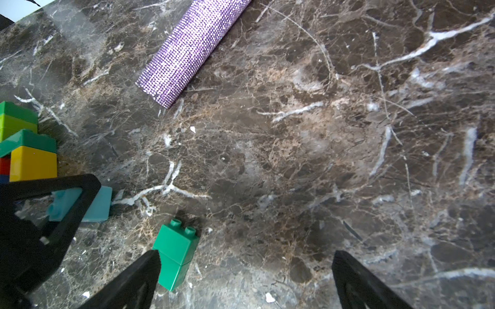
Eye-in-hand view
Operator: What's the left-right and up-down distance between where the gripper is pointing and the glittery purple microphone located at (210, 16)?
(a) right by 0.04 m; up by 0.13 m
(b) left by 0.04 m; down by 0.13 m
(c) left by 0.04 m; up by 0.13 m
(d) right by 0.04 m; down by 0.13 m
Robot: (c) left by 0.04 m; up by 0.13 m
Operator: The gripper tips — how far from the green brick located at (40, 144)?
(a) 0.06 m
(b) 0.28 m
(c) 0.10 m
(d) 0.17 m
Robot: (b) 0.28 m
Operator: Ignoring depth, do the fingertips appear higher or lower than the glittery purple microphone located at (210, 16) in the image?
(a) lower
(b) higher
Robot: (a) lower
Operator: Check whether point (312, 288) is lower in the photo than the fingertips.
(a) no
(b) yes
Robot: (b) yes
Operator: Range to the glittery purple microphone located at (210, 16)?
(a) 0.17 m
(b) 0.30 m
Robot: (a) 0.17 m
